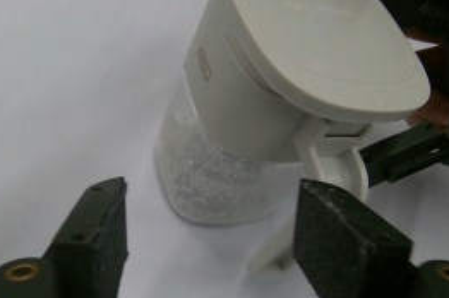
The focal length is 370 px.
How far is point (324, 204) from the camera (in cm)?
8.9
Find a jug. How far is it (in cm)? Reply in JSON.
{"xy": [257, 98], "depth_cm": 13.1}
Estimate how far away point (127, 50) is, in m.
0.27
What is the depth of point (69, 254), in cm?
7.5
